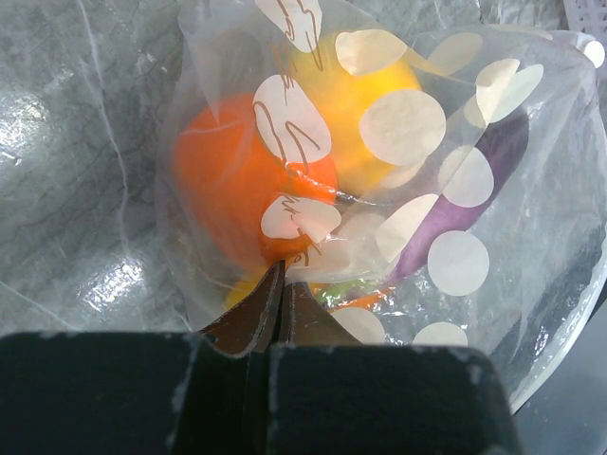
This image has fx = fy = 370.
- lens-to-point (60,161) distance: 0.159 m
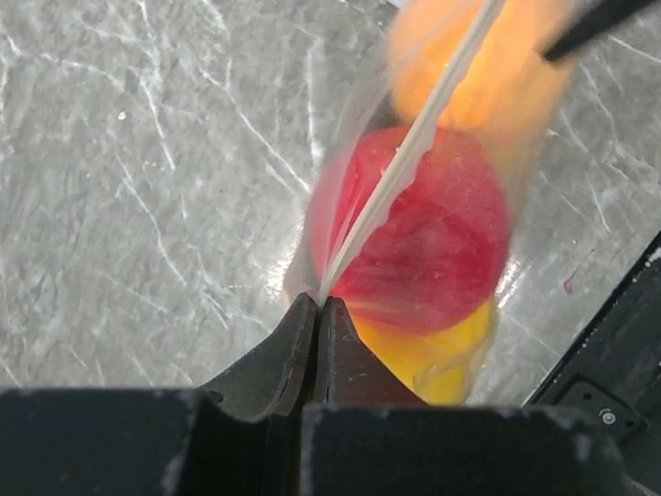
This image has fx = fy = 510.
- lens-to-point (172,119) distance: 0.443 m
